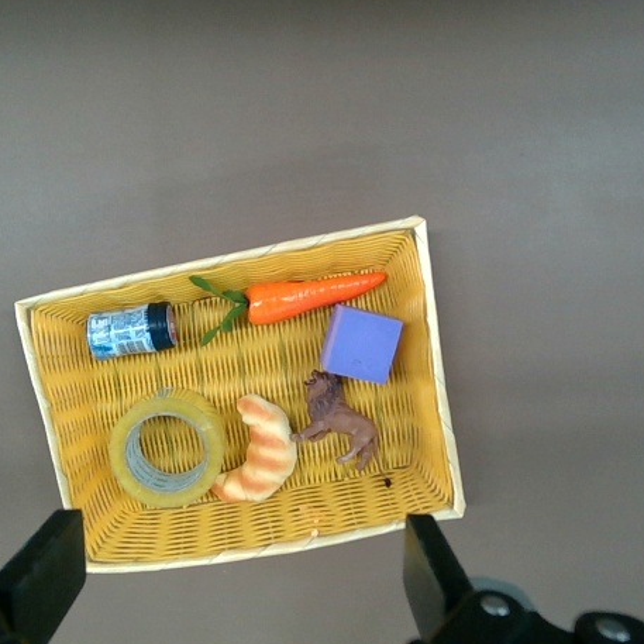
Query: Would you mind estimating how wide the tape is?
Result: About 113 mm.
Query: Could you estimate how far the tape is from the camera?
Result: About 536 mm.
